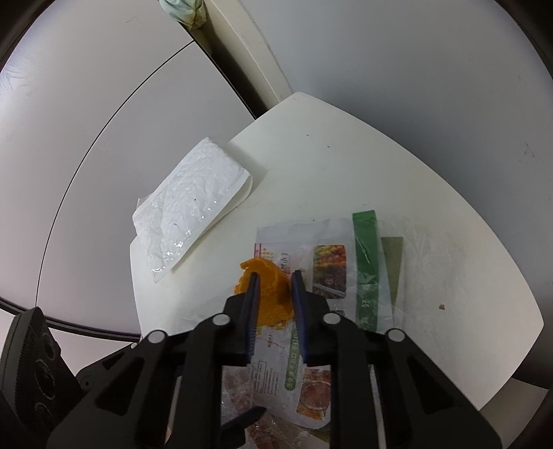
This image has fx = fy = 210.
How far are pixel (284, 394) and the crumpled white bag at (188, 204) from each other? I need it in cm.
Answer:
20.3
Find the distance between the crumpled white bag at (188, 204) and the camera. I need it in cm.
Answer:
21.8
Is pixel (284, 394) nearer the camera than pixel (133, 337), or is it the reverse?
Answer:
pixel (284, 394)
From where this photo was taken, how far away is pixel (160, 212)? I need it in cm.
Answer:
23.4
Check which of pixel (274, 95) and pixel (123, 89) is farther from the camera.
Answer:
pixel (274, 95)
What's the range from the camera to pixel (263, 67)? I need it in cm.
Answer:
26.7
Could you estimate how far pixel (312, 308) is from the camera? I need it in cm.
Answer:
8.7
